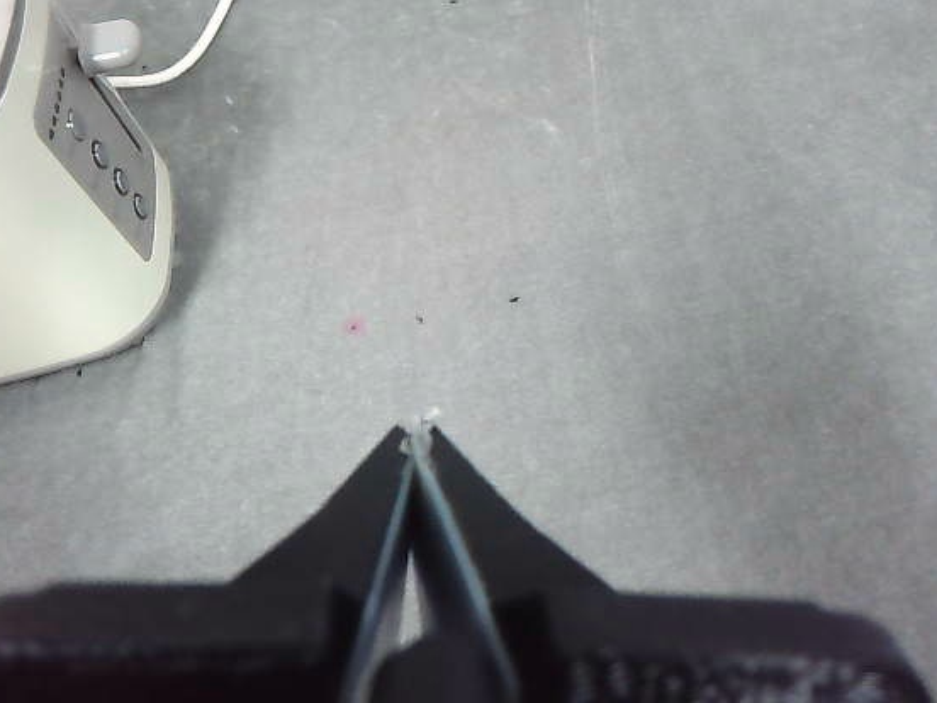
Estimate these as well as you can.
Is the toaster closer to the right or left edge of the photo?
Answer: left
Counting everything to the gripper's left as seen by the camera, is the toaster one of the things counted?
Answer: yes
